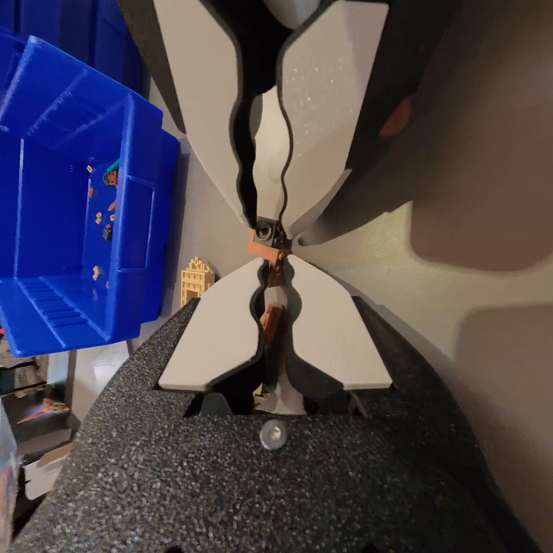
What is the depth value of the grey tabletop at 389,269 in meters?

0.116 m or so.

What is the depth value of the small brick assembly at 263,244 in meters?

0.138 m or so.

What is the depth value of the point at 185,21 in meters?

0.069 m or so.

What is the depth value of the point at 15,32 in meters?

0.191 m or so.

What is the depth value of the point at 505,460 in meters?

0.090 m or so.

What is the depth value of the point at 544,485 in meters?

0.084 m or so.

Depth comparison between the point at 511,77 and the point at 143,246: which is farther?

The point at 143,246 is farther.

